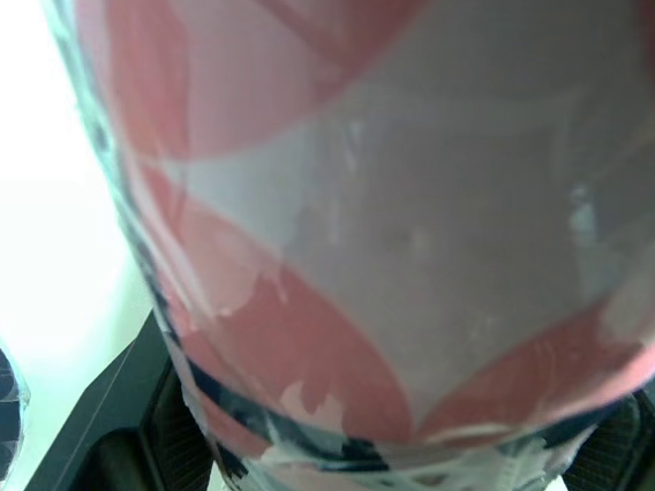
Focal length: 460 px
1. Quick one: depth of the surface at (152, 378)? Roughly is fine.
7 cm
2. What's the range from the camera to the surface at (174, 368)? Roughly is fine.
7 cm
3. How far does the surface at (171, 121) lie from the point of view of this shot? Roughly is fine.
5 cm
4. What's the camera's distance to the surface at (91, 410)? Roughly is fine.
6 cm
5. Depth estimate for the surface at (121, 392), please. Roughly is fine.
7 cm
6. camera to the surface at (251, 181) distance pls
Roughly is fine.
5 cm
7. What's the length of the vector from the surface at (171, 121) to the surface at (174, 368)? Roughly is fine.
4 cm
8. What is the depth value of the surface at (82, 469)? Roughly is fine.
6 cm
